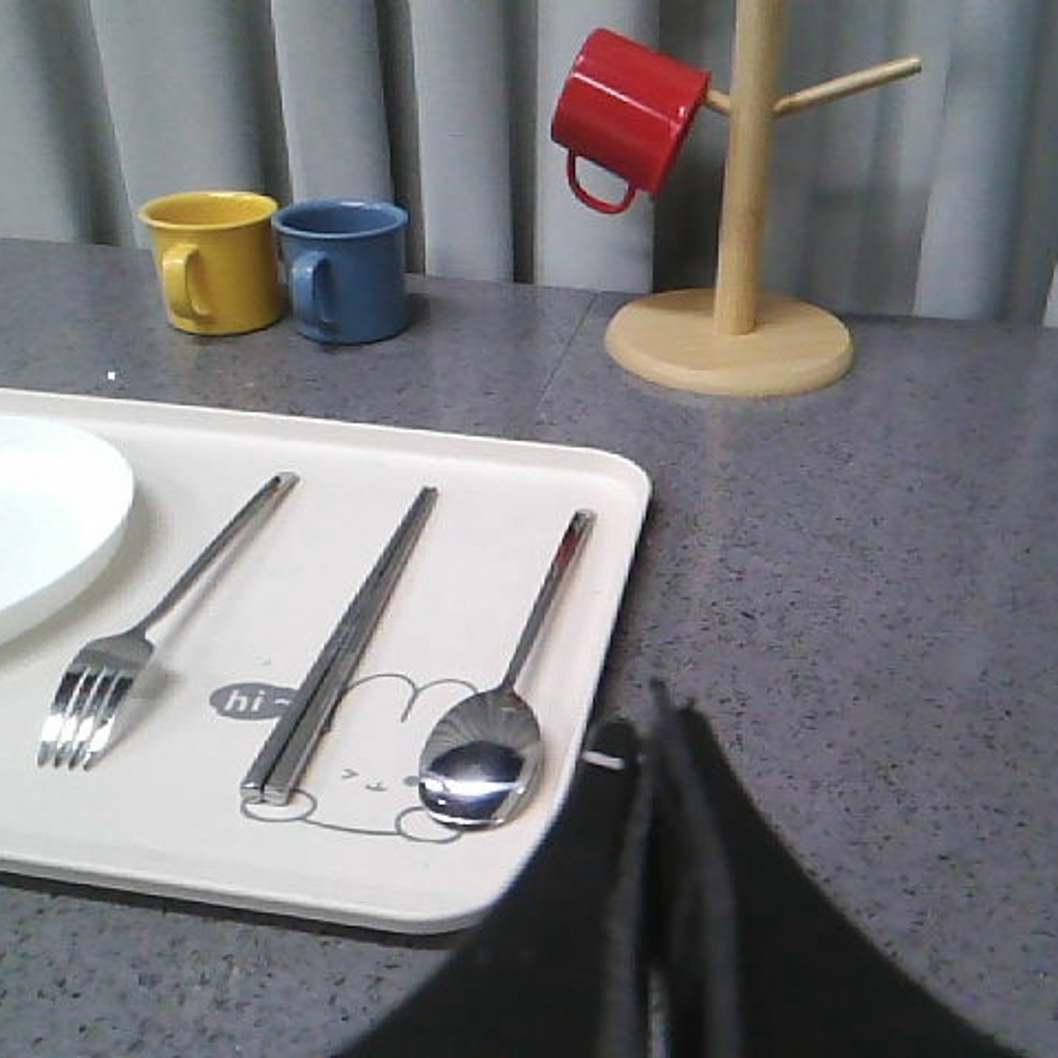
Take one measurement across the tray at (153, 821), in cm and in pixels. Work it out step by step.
Physical size ~ 20.7 cm
Edge pixels: (18, 638), (590, 700)
Apparent size = sqrt((590 - 18)**2 + (700 - 638)**2) = 575 px
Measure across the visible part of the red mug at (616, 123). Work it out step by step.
Physical size ~ 6.8 cm
Edge pixels: (560, 96), (675, 152)
Apparent size = sqrt((675 - 560)**2 + (152 - 96)**2) = 128 px
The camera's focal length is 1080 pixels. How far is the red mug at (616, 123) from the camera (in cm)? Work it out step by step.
Depth = focal length * physical size / apparent size = 1080 * 6.8 / 128 = 57.4 cm
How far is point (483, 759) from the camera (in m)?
0.335
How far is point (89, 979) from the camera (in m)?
0.277
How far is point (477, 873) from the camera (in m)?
0.307
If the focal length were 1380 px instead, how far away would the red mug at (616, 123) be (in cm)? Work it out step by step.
Depth = focal length * physical size / apparent size = 1380 * 6.8 / 128 = 73.3 cm
